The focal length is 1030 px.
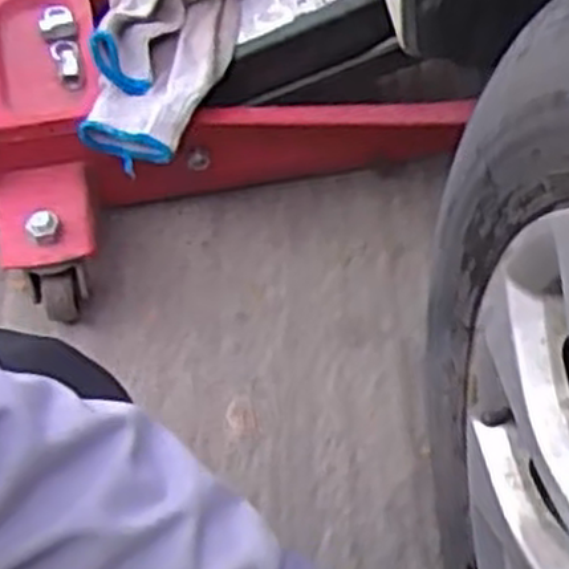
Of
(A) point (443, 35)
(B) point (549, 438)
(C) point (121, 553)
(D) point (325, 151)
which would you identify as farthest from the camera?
(D) point (325, 151)

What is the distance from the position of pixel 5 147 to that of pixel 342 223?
30.4cm

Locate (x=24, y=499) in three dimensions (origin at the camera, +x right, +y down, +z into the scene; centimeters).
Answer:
(-9.6, 7.9, 39.0)

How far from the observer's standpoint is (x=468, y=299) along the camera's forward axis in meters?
0.568

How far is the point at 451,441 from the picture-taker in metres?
0.643

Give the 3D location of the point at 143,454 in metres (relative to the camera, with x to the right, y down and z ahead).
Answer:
(-0.057, 0.069, 0.426)

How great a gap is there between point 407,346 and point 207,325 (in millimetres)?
173

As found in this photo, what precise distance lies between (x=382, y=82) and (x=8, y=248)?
0.362 metres

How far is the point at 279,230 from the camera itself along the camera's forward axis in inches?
37.27

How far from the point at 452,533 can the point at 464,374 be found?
0.125m

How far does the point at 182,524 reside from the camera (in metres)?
0.406

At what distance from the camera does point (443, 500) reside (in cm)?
66.3

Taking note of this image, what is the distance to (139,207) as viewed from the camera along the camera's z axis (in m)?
0.941

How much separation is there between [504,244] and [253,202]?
0.471m

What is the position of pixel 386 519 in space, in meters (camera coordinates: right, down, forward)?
(0.081, 0.186, 0.819)

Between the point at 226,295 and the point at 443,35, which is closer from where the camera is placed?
the point at 443,35

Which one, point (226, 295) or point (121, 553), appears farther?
point (226, 295)

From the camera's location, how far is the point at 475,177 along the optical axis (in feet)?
1.644

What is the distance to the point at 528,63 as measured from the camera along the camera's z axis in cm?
42.7

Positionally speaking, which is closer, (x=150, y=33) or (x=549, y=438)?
(x=549, y=438)

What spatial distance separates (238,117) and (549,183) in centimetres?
43.8

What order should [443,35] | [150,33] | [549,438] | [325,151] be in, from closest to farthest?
[549,438] → [443,35] → [150,33] → [325,151]

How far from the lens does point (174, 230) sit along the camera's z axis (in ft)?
3.100
